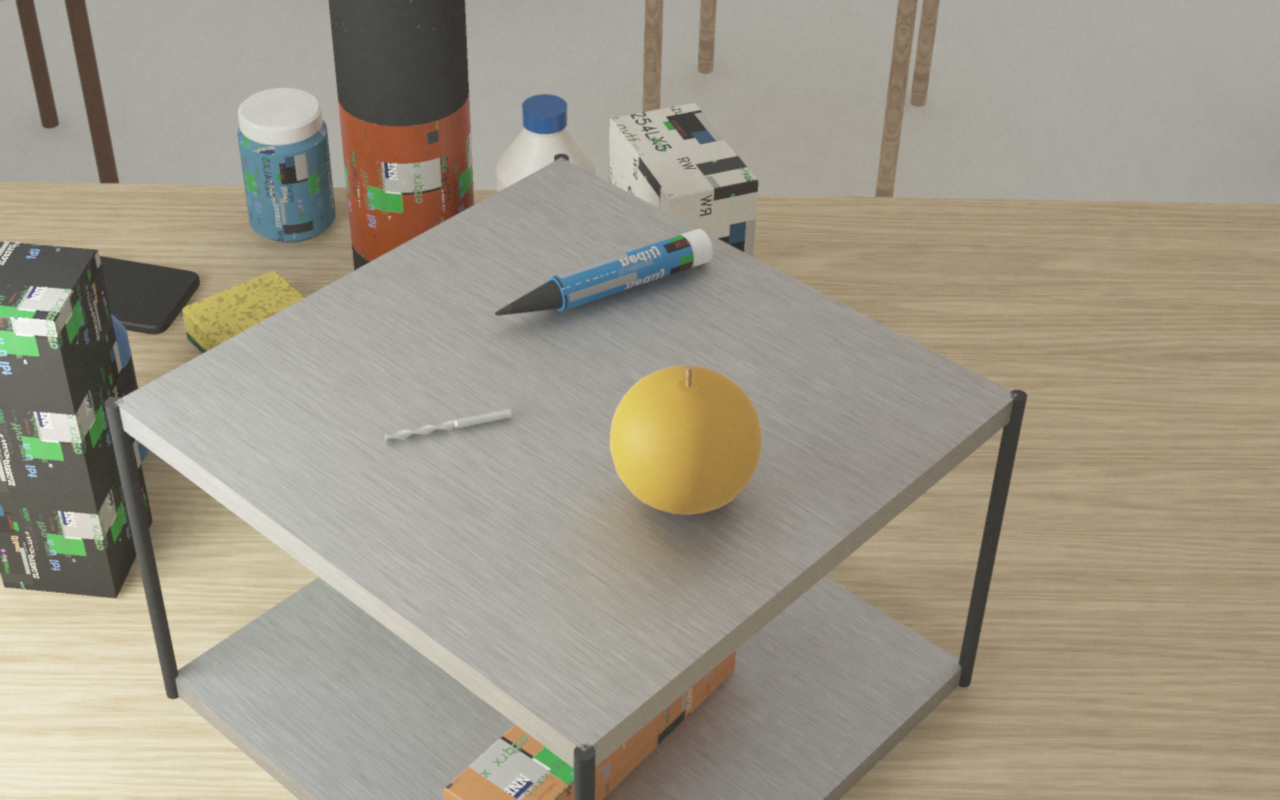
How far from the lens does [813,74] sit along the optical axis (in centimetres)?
328.0

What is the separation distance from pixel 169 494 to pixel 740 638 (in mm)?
496

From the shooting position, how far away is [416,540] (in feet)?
2.724

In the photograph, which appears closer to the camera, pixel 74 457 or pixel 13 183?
pixel 74 457

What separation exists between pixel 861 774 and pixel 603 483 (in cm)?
25.0

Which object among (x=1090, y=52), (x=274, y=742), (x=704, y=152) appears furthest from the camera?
(x=1090, y=52)

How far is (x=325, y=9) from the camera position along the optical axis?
3431mm

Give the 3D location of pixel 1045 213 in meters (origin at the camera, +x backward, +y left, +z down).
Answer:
(-1.427, -0.313, -0.144)

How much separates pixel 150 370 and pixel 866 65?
2257 mm

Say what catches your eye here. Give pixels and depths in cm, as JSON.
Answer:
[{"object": "box", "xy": [60, 426], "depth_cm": 100.6}]

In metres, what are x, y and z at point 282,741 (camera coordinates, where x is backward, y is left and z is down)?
(-0.990, 0.191, 0.183)

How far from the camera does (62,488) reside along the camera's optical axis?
1036 mm

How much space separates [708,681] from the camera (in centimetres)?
101.1

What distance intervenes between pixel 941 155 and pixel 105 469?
2227 millimetres

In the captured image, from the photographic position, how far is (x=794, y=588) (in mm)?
821

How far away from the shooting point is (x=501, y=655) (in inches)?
30.62

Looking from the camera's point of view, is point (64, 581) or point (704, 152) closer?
point (64, 581)

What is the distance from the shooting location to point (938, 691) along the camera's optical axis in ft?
3.375
